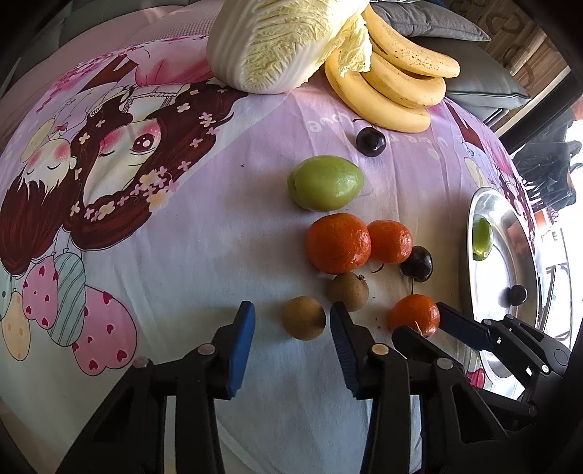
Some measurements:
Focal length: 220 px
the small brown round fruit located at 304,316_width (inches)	1
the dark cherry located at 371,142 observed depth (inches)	7
